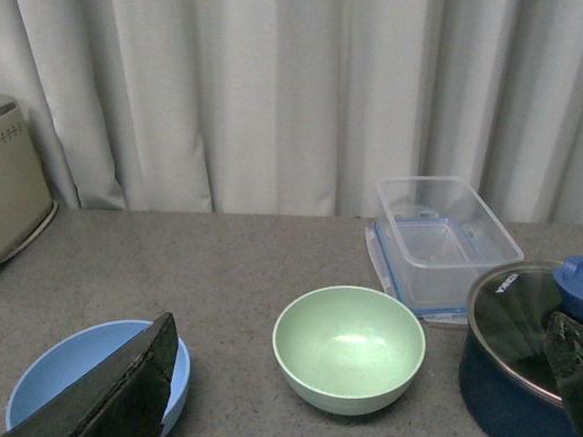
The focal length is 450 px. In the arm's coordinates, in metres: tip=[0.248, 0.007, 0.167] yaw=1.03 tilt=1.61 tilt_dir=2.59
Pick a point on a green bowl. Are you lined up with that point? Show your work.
Green bowl: at (348, 346)
Where the gripper would land if lowered vertically: below the image
Gap right in the image ~ 0.021 m
Gap up in the image ~ 0.262 m
Image right, in the arm's axes = (cos(yaw), sin(yaw)) = (cos(1.03), sin(1.03)) = (0.515, 0.857)
Image up, in the arm's axes = (-sin(yaw), cos(yaw)) = (-0.857, 0.515)
Move = gap right * image right + gap up * image up = 0.021 * (0.515, 0.857) + 0.262 * (-0.857, 0.515) = (-0.214, 0.153) m
New position = tip + move = (0.248, 0.007) + (-0.214, 0.153) = (0.034, 0.160) m
Distance to move = sqrt((-0.214)**2 + 0.153**2) = 0.263 m
Lined up (within 0.02 m)? 0.263 >= 0.02, so no
